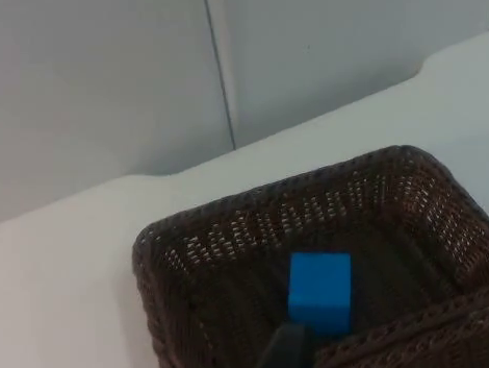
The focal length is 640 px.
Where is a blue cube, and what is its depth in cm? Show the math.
Location: (320, 291)
Edge pixels: (319, 252), (319, 335)
Size in the image = 335 - 252 = 83 px
Physical size: about 6.7 cm
Depth = focal length * physical size / size in the image = 640 * 6.7 / 83 = 51.7 cm
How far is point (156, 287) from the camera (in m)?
0.51
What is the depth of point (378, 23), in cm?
77.7
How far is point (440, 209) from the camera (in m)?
0.59
